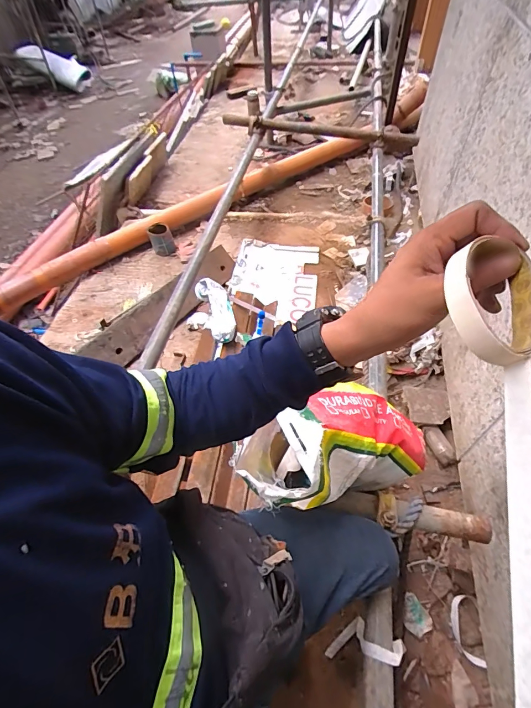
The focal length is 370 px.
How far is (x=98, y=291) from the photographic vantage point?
5.611 ft

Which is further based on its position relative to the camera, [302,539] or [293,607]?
[302,539]

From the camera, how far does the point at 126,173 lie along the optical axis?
205.8 centimetres

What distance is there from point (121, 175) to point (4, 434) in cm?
218.2

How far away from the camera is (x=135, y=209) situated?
2102mm

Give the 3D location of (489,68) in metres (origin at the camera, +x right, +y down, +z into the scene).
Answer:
(0.714, -0.911, 1.178)

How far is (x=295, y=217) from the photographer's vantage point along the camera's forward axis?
2.109 m

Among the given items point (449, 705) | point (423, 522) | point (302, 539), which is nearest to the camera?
point (302, 539)

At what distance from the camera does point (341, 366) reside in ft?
1.086

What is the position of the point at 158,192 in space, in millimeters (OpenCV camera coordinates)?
(-649, -977, 2239)

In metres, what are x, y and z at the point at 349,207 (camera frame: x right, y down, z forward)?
(0.488, -0.856, 2.153)

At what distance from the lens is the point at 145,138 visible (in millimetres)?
2121

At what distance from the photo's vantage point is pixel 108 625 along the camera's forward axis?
228mm

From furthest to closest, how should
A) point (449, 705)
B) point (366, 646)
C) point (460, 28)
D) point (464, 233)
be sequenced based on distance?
point (460, 28)
point (449, 705)
point (366, 646)
point (464, 233)

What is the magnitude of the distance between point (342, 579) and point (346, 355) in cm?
43.3

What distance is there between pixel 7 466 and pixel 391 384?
4.227 feet

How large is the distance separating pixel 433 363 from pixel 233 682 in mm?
1239

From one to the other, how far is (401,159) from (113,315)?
1.997 m

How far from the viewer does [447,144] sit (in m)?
1.533

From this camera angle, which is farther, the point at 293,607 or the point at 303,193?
the point at 303,193

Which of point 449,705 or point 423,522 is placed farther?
point 449,705

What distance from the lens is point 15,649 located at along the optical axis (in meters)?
0.181

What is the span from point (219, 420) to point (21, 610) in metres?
0.219
